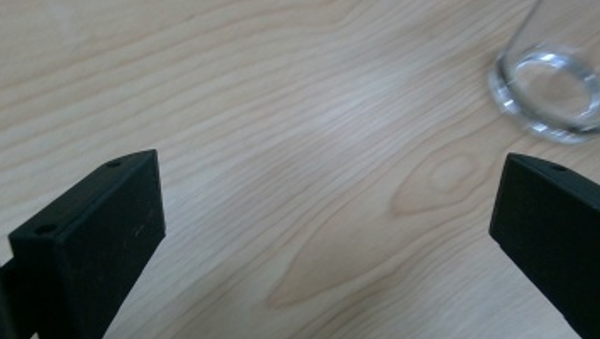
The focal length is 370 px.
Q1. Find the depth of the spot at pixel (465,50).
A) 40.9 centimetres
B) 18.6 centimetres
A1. B

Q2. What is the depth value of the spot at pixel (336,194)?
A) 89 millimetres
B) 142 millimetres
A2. B

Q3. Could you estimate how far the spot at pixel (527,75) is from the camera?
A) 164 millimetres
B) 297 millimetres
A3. A

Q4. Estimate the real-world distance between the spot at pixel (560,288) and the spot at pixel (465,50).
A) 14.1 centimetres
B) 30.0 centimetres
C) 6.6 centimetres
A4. A

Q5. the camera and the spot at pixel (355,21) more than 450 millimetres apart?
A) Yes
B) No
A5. B

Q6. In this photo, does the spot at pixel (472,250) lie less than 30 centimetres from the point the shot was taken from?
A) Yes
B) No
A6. A

